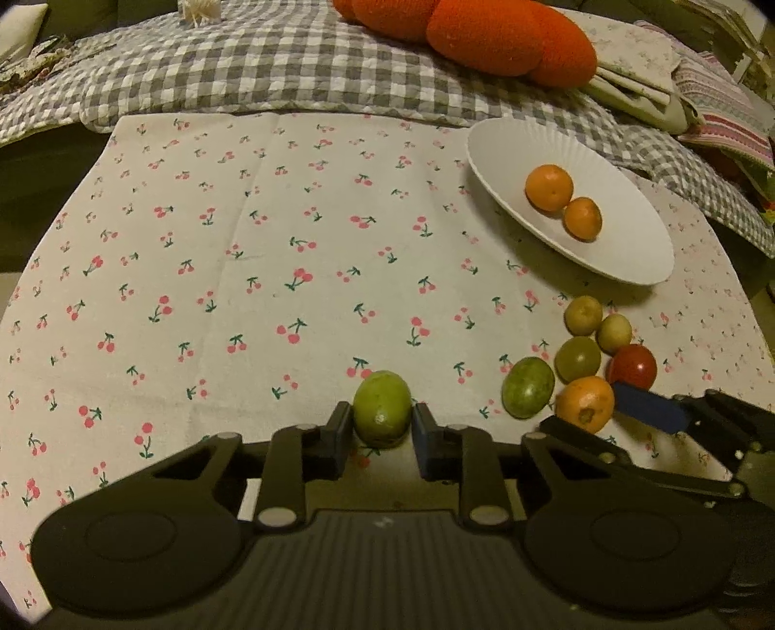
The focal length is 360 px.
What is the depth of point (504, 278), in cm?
23.4
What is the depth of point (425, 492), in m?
0.160
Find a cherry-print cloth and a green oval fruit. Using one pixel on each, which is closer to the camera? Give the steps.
Cherry-print cloth: pixel (241, 267), depth ~ 21.0 cm
Green oval fruit: pixel (382, 410), depth ~ 14.5 cm
Compare the depths: 14.5 < 21.0
Closer to the camera: green oval fruit
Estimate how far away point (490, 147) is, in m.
0.277
